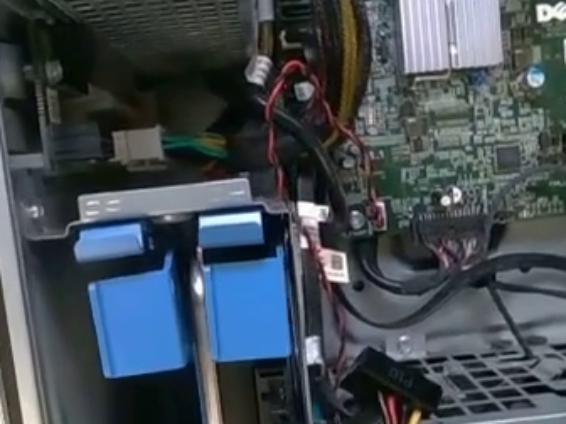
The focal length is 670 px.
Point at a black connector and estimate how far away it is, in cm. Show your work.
Position in the image: (373, 371)
Edges: (351, 368), (437, 407)
Apparent size = sqrt((437 - 351)^2 + (407 - 368)^2) = 94 px
True size ≈ 2.4 cm
Depth = focal length * true size / apparent size = 670 * 2.4 / 94 = 17.1 cm
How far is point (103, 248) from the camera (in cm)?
16.6
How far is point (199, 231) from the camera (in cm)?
16.5
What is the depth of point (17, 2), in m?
0.17
